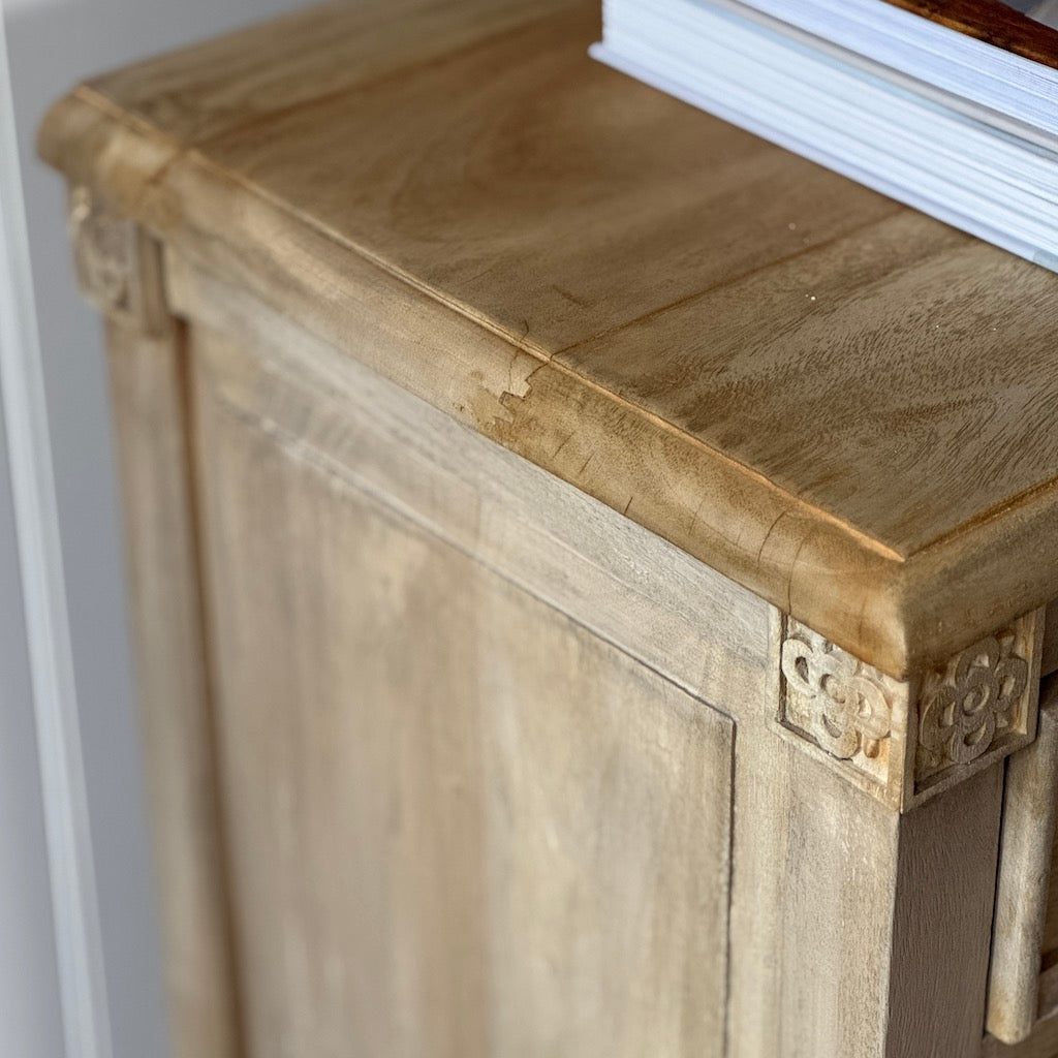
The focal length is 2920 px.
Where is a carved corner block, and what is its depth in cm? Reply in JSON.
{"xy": [910, 710], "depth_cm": 76.7}
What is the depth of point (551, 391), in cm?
82.4
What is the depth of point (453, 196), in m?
0.924
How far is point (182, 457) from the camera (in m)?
1.042
